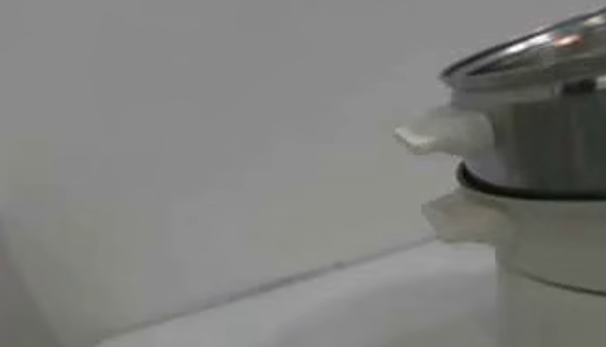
(1) I need to know if the point at (102, 277) is closer than 140 cm to the camera. Return a boolean.
Solution: true
(2) Distance of the point at (169, 124) from the lens?
Solution: 73 cm
(3) Estimate how far from the lens the point at (124, 233) is.
Solution: 75 cm
(4) Is the point at (281, 312) less than 100 cm from the camera? Return a boolean.
Solution: true
(5) Estimate the camera's range to the point at (191, 233).
Solution: 75 cm
(6) Compared with the point at (581, 104), is the point at (181, 220) farther from the camera? Return a boolean.
Solution: true
(7) Could you work out the distance between the point at (281, 312) and the point at (124, 233)?
Solution: 23 cm
